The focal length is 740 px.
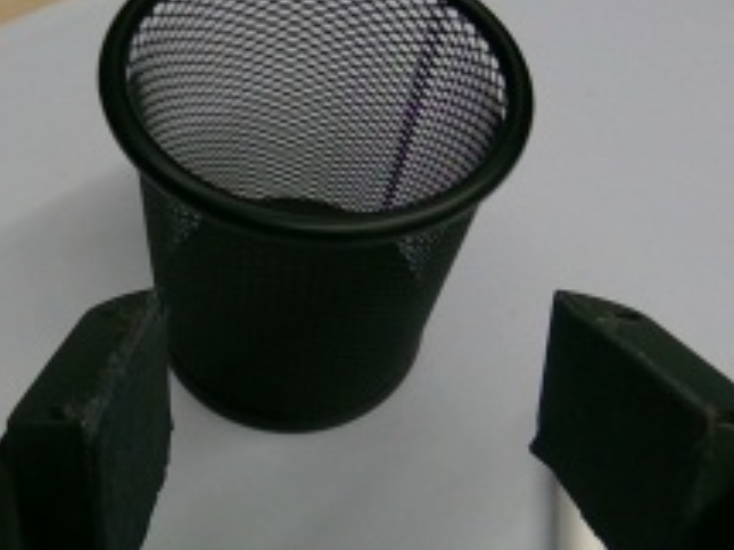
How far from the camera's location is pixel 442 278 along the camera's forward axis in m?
0.182

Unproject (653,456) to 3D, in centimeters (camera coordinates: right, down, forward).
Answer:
(3.0, 1.9, 8.0)

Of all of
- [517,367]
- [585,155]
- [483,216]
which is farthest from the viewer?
[585,155]

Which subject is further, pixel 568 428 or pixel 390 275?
pixel 390 275

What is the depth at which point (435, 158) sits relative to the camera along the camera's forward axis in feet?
0.669

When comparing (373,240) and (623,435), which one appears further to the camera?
(373,240)

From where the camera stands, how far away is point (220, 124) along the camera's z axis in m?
0.211

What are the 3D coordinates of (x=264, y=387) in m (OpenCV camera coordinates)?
(-0.027, 0.030, 0.193)

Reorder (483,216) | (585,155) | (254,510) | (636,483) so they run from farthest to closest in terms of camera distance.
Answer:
(585,155), (483,216), (254,510), (636,483)

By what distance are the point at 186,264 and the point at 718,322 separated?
7.31 inches

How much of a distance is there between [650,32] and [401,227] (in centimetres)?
26.1

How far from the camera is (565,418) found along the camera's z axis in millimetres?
96

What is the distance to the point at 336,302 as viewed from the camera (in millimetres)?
160

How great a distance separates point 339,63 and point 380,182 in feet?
0.140

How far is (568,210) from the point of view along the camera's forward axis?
0.911 ft

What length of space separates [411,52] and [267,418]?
0.345 feet

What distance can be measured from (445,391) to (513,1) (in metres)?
0.203

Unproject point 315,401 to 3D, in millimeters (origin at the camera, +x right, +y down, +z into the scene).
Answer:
(-14, 34, 200)

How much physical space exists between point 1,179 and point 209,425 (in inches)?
4.69

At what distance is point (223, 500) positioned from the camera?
19.8 cm

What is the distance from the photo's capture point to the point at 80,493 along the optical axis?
6.6 cm

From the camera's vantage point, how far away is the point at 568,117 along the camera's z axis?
0.307m
